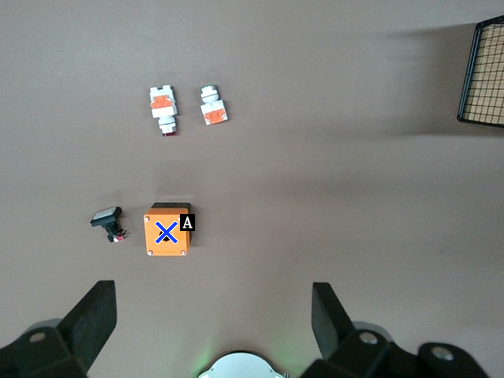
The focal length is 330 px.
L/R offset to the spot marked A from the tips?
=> Left: 11.2 cm
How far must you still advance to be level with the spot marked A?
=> 42.1 cm
